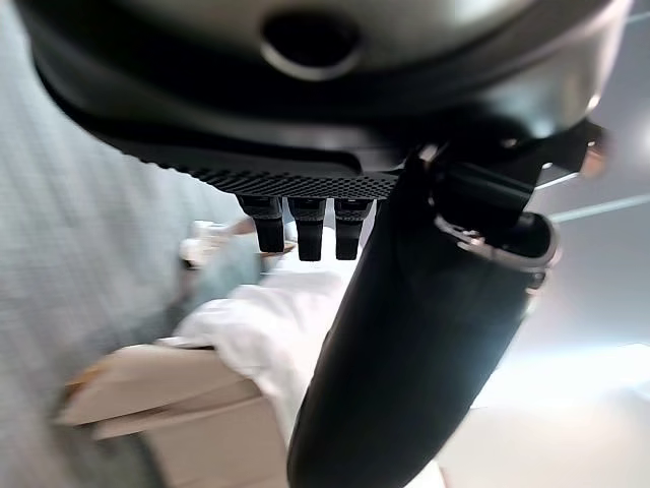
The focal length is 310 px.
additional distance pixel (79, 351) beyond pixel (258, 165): 68.3 cm
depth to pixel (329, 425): 8.5 cm
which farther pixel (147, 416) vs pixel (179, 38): Pixel (147, 416)
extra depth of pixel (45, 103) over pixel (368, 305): 71.7 cm
